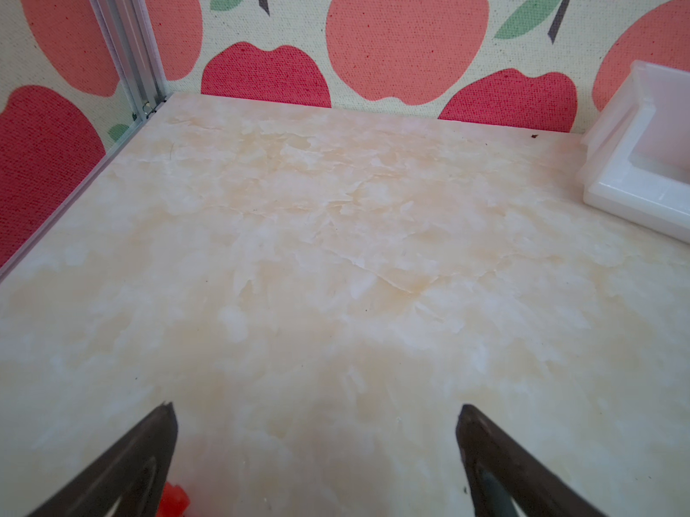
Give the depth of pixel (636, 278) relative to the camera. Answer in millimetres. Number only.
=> 249
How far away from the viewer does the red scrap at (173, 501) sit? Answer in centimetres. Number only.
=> 12.0
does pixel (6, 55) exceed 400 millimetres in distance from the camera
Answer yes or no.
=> no
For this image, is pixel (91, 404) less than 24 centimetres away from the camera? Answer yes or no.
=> yes
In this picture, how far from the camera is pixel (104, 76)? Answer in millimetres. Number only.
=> 320
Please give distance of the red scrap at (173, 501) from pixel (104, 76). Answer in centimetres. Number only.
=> 42.5
